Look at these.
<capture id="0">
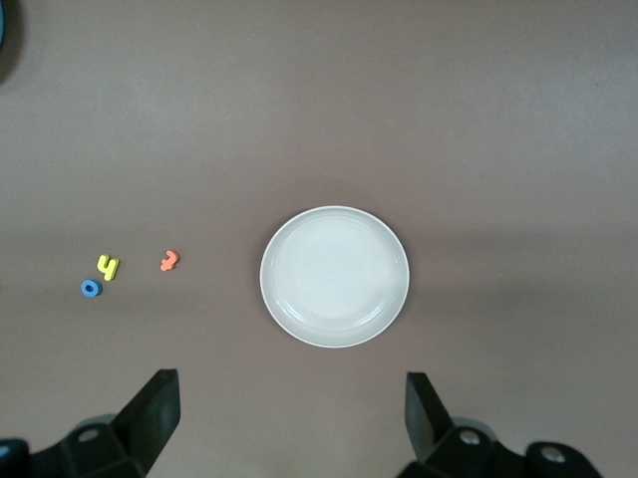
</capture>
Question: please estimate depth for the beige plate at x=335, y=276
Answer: Along the camera's viewing axis, the beige plate at x=335, y=276 is 21.0 in out.

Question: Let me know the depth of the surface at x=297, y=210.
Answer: The camera depth at the surface at x=297, y=210 is 20.5 in.

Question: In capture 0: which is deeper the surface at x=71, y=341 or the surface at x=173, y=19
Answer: Of the surface at x=71, y=341 and the surface at x=173, y=19, the more distant from the viewpoint is the surface at x=71, y=341.

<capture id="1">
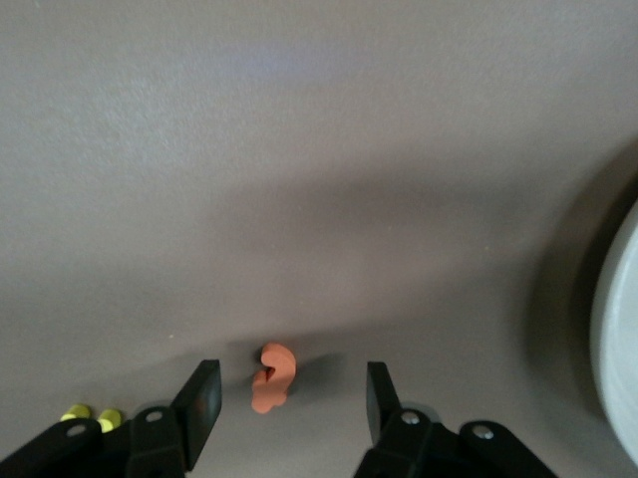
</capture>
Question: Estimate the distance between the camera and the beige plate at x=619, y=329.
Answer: In camera coordinates, the beige plate at x=619, y=329 has a depth of 6.1 in.

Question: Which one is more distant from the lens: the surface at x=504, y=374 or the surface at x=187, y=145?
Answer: Between the surface at x=504, y=374 and the surface at x=187, y=145, the more distant from the lens is the surface at x=504, y=374.

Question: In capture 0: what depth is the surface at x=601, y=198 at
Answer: The surface at x=601, y=198 has a depth from the camera of 19.8 in.

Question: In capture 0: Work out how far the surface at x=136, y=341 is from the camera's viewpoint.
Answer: The photo places the surface at x=136, y=341 at a depth of 22.5 in.

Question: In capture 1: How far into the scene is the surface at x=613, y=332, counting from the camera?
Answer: Seen from the camera, the surface at x=613, y=332 lies at a depth of 5.9 in.

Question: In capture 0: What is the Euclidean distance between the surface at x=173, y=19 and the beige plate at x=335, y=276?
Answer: The beige plate at x=335, y=276 lies at a distance from the surface at x=173, y=19 of about 15.2 in.

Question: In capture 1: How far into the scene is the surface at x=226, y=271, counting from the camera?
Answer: In camera coordinates, the surface at x=226, y=271 has a depth of 6.6 in.

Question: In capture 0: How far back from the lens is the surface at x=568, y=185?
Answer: The photo places the surface at x=568, y=185 at a depth of 19.8 in.

